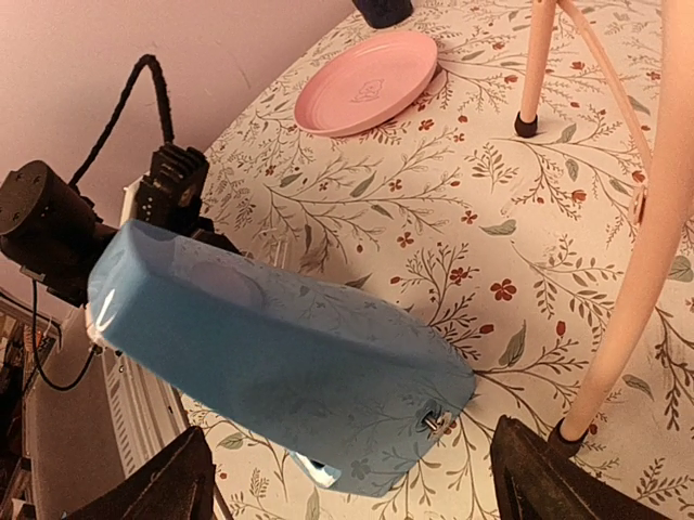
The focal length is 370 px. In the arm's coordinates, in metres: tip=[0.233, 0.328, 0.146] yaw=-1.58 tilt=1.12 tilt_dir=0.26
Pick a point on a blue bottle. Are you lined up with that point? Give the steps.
Blue bottle: pixel (321, 367)
Going straight down, the gripper lands at: (465, 457)
Offset right in the image ≈ -0.017 m
Offset up in the image ≈ 0.029 m
Image right, in the arm's axes = (cos(yaw), sin(yaw)) = (cos(-1.58), sin(-1.58)) = (-0.009, -1.000)
Image up, in the arm's axes = (-sin(yaw), cos(yaw)) = (1.000, -0.009)
Move = offset right · image right + offset up · image up = -0.017 · (-0.009, -1.000) + 0.029 · (1.000, -0.009) = (0.029, 0.017) m
New position = tip + move = (0.233, 0.328) + (0.029, 0.017) = (0.262, 0.345) m
Distance to move = √(0.029² + 0.017²) = 0.034 m
Lined up (within 0.02 m)? 0.034 ≥ 0.02, so no
